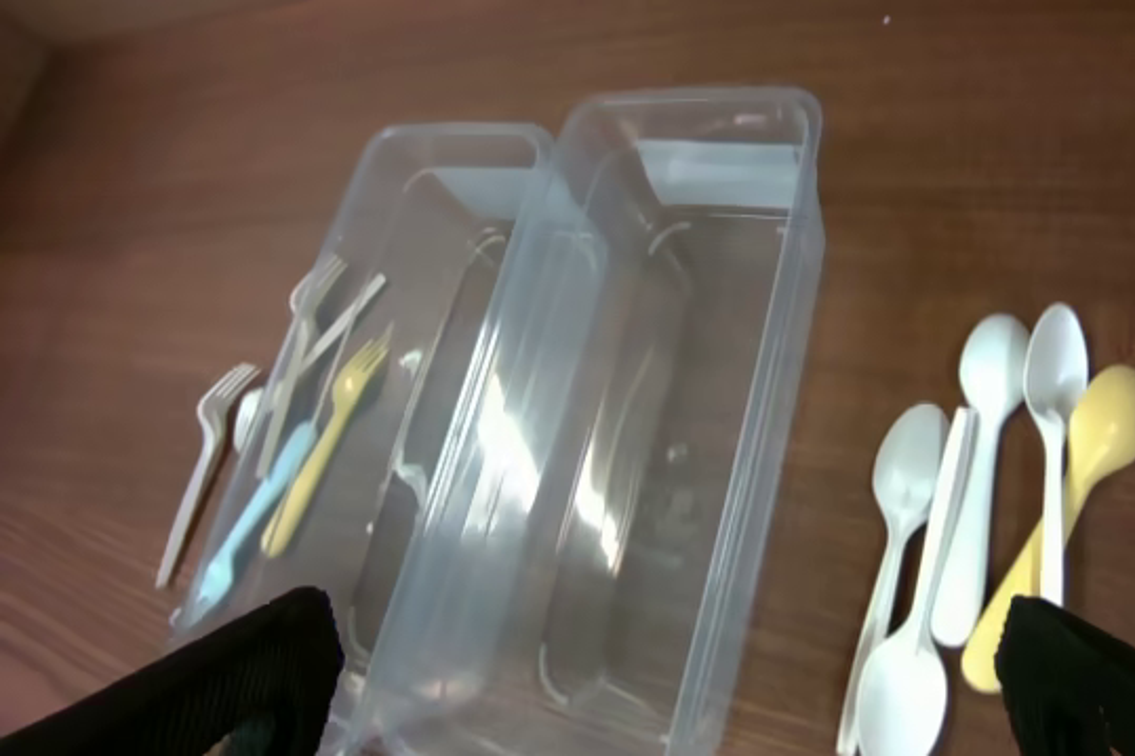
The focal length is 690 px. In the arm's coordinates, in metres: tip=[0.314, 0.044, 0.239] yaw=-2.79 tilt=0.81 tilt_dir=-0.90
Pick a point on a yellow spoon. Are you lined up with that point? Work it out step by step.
Yellow spoon: pixel (1110, 428)
Where the gripper would land if lowered vertically: (837, 612)
Gap right in the image ~ 0.125 m
Gap up in the image ~ 0.076 m
Image right, in the arm's axes = (cos(yaw), sin(yaw)) = (cos(-2.79), sin(-2.79)) = (-0.939, -0.344)
Image up, in the arm's axes = (-sin(yaw), cos(yaw)) = (0.344, -0.939)
Move = gap right * image right + gap up * image up = 0.125 * (-0.939, -0.344) + 0.076 * (0.344, -0.939) = (-0.091, -0.114) m
New position = tip + move = (0.314, 0.044) + (-0.091, -0.114) = (0.223, -0.070) m
Distance to move = sqrt((-0.091)**2 + (-0.114)**2) = 0.146 m
Lined up (within 0.02 m)? 0.146 >= 0.02, so no
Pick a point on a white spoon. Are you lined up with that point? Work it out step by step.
White spoon: pixel (999, 337)
Where the gripper would land if lowered vertically: (837, 612)
Gap right in the image ~ 0.086 m
Gap up in the image ~ 0.124 m
Image right, in the arm's axes = (cos(yaw), sin(yaw)) = (cos(-2.79), sin(-2.79)) = (-0.939, -0.344)
Image up, in the arm's axes = (-sin(yaw), cos(yaw)) = (0.344, -0.939)
Move = gap right * image right + gap up * image up = 0.086 * (-0.939, -0.344) + 0.124 * (0.344, -0.939) = (-0.038, -0.146) m
New position = tip + move = (0.314, 0.044) + (-0.038, -0.146) = (0.276, -0.102) m
Distance to move = sqrt((-0.038)**2 + (-0.146)**2) = 0.151 m
Lined up (within 0.02 m)? 0.151 >= 0.02, so no
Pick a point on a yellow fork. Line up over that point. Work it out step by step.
Yellow fork: pixel (352, 378)
Where the gripper would land if lowered vertically: (837, 612)
Gap right in the image ~ -0.307 m
Gap up in the image ~ 0.148 m
Image right, in the arm's axes = (cos(yaw), sin(yaw)) = (cos(-2.79), sin(-2.79)) = (-0.939, -0.344)
Image up, in the arm's axes = (-sin(yaw), cos(yaw)) = (0.344, -0.939)
Move = gap right * image right + gap up * image up = -0.307 * (-0.939, -0.344) + 0.148 * (0.344, -0.939) = (0.339, -0.033) m
New position = tip + move = (0.314, 0.044) + (0.339, -0.033) = (0.653, 0.011) m
Distance to move = sqrt(0.339**2 + (-0.033)**2) = 0.341 m
Lined up before moving (within 0.02 m)? 0.341 >= 0.02, so no
